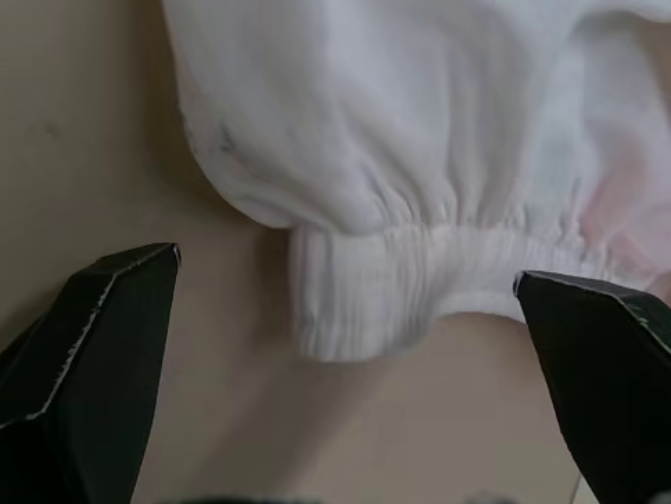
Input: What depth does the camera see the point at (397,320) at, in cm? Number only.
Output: 10.9
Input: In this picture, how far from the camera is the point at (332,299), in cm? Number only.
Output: 9.8
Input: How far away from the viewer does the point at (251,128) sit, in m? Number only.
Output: 0.076
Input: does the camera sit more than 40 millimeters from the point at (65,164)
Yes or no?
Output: Yes.
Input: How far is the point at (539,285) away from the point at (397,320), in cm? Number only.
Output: 2.8
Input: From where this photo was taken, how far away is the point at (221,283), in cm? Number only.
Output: 10.6
